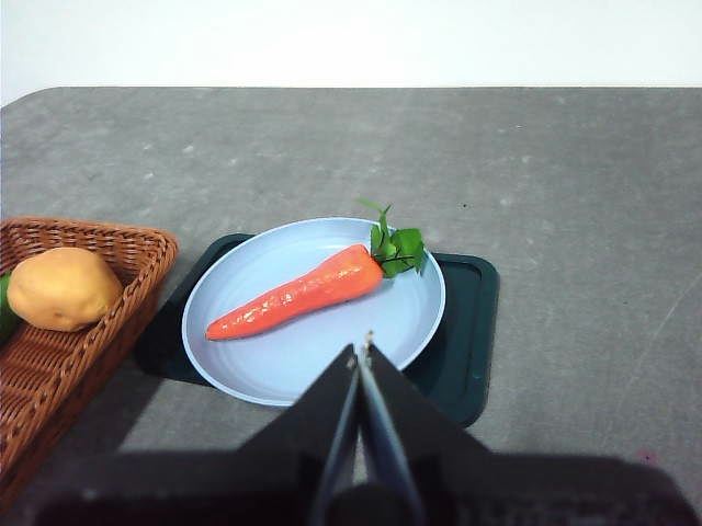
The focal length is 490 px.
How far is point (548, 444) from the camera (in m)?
0.299
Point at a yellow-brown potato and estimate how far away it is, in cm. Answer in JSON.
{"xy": [64, 287], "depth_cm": 35.6}
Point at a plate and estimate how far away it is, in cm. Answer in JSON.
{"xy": [274, 367], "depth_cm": 35.4}
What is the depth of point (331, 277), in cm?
37.3
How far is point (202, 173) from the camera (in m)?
0.593
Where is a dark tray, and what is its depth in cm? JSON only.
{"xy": [466, 362], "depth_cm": 34.4}
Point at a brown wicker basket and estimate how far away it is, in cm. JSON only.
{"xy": [44, 406], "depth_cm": 28.1}
